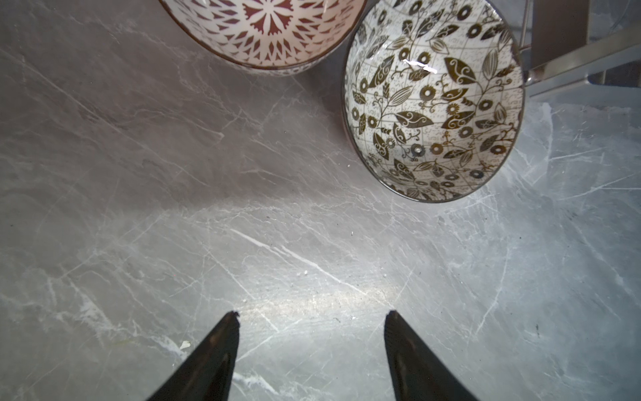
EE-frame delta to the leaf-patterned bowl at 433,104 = Right: 9.4 centimeters, up: 6.9 centimeters, forward: 12.6 centimeters.
